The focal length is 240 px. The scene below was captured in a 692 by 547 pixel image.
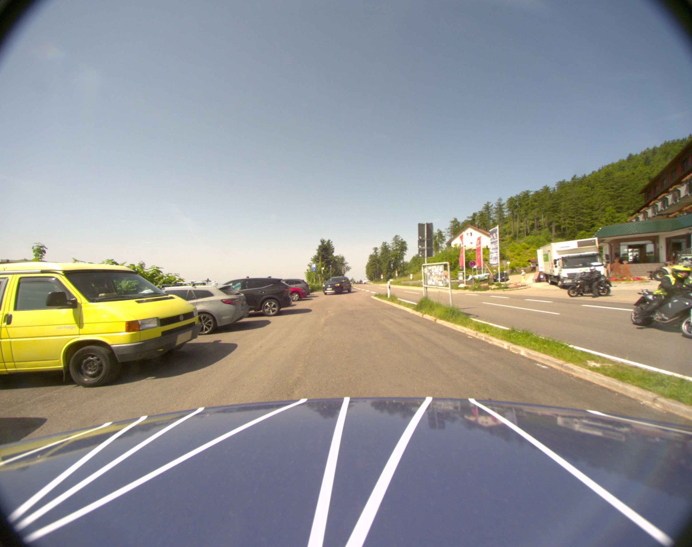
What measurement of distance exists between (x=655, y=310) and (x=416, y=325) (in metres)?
5.66

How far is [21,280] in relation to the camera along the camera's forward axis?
3757 mm

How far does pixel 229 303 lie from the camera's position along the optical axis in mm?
7190

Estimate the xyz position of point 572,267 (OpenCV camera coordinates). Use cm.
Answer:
(1640, -64, 1768)

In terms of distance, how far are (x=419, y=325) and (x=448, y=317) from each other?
0.99 m

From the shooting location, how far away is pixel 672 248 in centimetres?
2802

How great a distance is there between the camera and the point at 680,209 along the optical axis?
26861mm

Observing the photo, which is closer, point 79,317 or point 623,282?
point 79,317

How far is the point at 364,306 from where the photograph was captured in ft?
43.9

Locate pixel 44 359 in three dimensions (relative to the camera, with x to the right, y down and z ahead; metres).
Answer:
(-4.43, 1.22, 3.55)

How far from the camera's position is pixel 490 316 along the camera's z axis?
9090 millimetres

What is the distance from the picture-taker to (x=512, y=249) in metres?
57.7

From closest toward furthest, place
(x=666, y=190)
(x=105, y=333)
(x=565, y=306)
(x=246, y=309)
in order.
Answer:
(x=105, y=333)
(x=246, y=309)
(x=565, y=306)
(x=666, y=190)

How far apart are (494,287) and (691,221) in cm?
1767

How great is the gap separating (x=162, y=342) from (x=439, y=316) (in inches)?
283

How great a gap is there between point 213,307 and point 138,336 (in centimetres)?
310

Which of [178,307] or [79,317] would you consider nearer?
[79,317]

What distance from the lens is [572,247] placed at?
18.4 metres

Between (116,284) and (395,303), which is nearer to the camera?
(116,284)

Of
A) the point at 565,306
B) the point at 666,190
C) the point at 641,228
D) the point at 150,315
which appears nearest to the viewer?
the point at 150,315

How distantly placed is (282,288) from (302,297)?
6519 millimetres

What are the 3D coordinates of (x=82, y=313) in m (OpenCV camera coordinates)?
(-3.96, 0.56, 3.63)

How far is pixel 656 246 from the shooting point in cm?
2604
